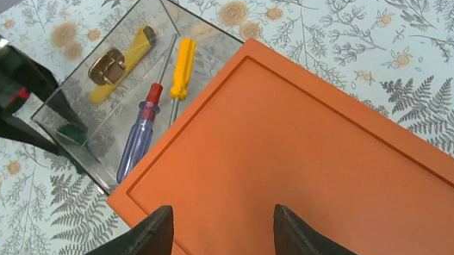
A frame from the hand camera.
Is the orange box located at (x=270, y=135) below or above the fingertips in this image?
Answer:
Above.
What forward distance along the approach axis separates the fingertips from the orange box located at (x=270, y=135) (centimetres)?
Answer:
8.3cm.
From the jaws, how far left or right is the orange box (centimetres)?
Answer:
Right: 3.1cm.
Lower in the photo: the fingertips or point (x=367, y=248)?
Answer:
Point (x=367, y=248).
